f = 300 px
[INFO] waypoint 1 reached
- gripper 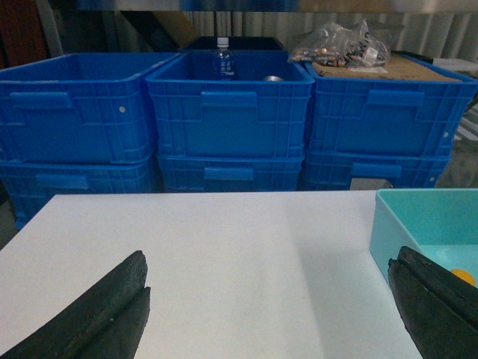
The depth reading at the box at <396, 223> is 15in.
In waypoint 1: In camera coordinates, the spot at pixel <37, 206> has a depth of 26in.
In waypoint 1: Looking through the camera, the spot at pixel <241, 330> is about 14in away.
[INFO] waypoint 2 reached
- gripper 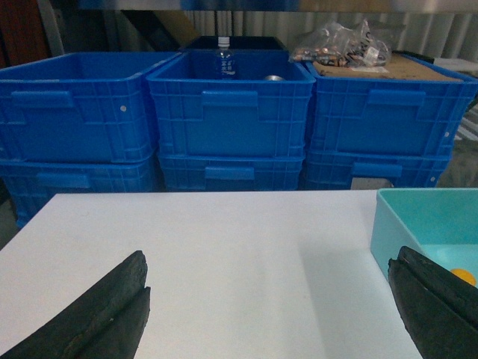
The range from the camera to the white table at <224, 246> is 19in.
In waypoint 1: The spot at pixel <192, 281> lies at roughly 16in from the camera.
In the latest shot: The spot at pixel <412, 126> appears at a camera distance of 25in.
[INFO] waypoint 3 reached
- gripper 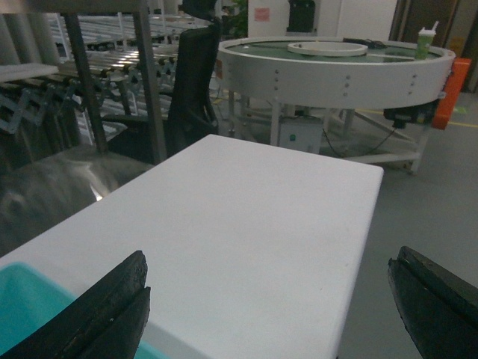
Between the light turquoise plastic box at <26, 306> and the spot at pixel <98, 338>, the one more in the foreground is the spot at pixel <98, 338>.
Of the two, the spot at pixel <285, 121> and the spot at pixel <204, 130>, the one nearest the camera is the spot at pixel <204, 130>.
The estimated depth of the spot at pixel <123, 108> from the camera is 69in.
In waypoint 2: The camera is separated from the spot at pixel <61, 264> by 17in.
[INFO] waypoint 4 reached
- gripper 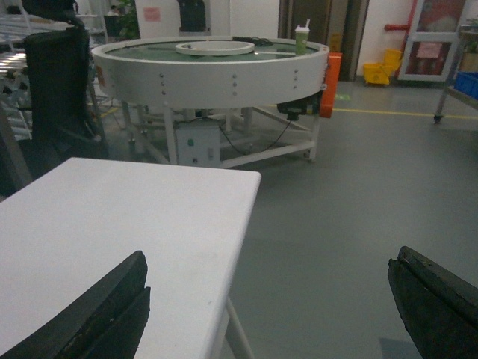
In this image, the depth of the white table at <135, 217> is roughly 22in.
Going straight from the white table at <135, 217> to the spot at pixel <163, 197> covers 3in.
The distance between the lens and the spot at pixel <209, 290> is 16in.
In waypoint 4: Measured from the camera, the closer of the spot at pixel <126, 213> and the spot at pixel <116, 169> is the spot at pixel <126, 213>.
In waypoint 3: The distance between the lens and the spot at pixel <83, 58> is 48in.
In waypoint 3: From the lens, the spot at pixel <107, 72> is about 65in away.
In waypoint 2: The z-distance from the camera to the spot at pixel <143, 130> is 23in.
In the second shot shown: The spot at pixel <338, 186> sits 28in from the camera.
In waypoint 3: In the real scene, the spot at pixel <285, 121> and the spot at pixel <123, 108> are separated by 38in, point to point.
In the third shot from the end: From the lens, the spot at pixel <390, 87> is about 23in away.
